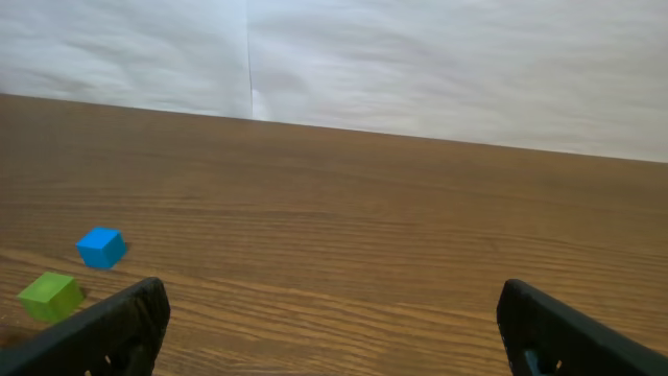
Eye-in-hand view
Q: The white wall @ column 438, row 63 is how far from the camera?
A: Close to 551 millimeters.
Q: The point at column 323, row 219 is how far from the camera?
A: Close to 405 millimeters.
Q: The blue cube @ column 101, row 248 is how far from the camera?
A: Close to 312 millimeters.
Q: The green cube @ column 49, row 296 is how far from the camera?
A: Close to 260 millimeters.
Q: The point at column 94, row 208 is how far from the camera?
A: Close to 400 millimeters.
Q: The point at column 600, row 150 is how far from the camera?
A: Close to 589 millimeters.
